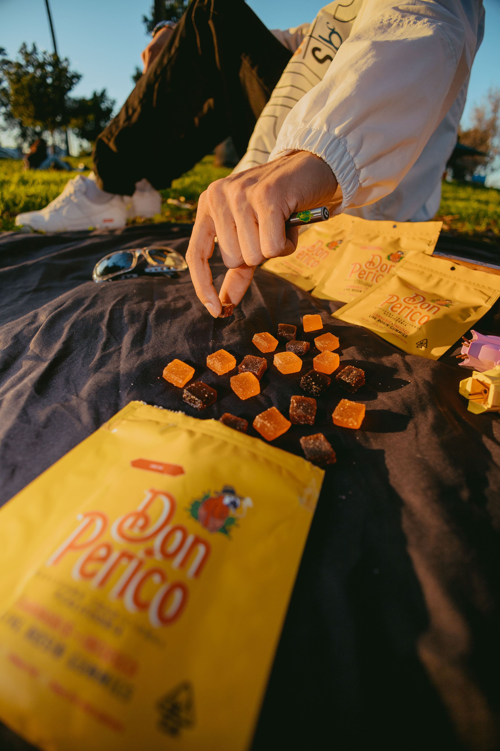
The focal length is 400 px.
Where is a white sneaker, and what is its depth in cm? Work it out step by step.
Position in the image: (76, 212)
Edge pixels: (16, 217), (125, 207)
Apparent span = √((125 − 16)² + (217 − 207)²) = 109 px
Actual span ≈ 23.6 cm
Depth = focal length × actual span ÷ apparent span = 400 × 23.6 ÷ 109 = 86.6 cm
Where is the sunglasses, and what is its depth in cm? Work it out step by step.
Position in the image: (138, 263)
Edge pixels: (94, 269), (184, 259)
Apparent span = √((184 − 94)² + (269 − 259)²) = 91 px
Actual span ≈ 13.7 cm
Depth = focal length × actual span ÷ apparent span = 400 × 13.7 ÷ 91 = 60.2 cm
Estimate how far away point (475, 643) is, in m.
0.258
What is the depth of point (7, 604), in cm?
25.3
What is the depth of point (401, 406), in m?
0.376
